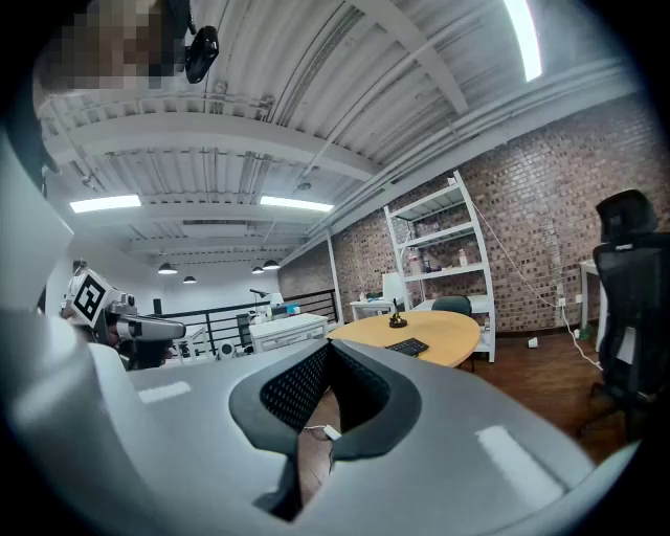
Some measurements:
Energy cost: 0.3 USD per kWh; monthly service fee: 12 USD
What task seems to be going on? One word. Unclear
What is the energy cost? 0.3 USD per kWh
Give the depth of the point at (223, 348) relative to the camera. From where the picture was taken, the point at (223, 348) is about 212 centimetres away.
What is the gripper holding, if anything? Nothing that can be seen
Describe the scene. This is a wide-angle view of a workspace with a brick wall, a white beamed ceiling and a dark wood floor. A rounded yellow-topped table stands near a white shelving unit, with a black office chair to the right. Robotic equipment with a black-and-white square marker is on the left, and part of a person is at the top left.
quick check: the keyboard @ (406, 347) or the point at (267, 223) closer to cam? Comparing the keyboard @ (406, 347) and the point at (267, 223), the smaller distance from the camera belongs to the keyboard @ (406, 347).
